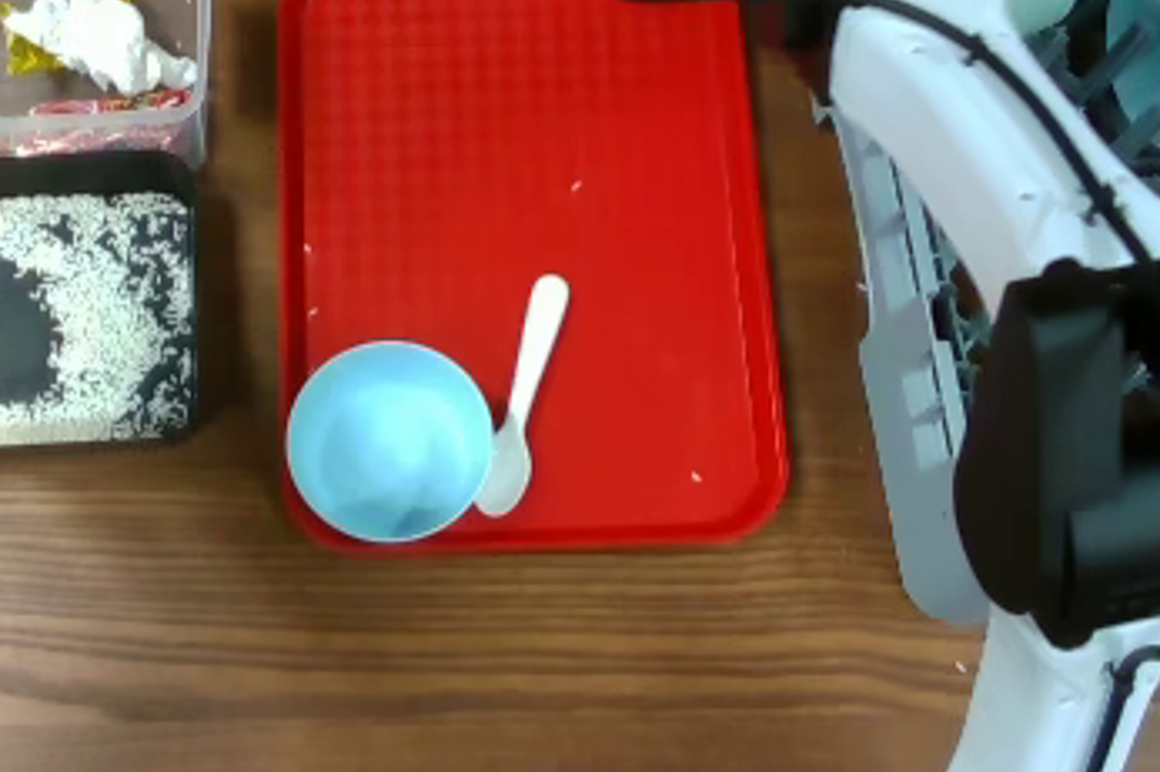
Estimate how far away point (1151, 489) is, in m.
0.511
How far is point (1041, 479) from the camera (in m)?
0.498
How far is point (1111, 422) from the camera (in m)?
0.495
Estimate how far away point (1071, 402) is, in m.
0.491
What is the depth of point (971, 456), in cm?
54.7
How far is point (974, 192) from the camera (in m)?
0.557
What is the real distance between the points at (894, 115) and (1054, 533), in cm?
19.0
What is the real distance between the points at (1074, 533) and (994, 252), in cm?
10.4
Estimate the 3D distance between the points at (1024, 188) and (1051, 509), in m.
0.114
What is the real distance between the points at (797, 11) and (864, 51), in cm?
4.5
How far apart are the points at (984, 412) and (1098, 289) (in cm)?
6.0
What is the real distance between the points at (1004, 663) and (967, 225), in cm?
17.4
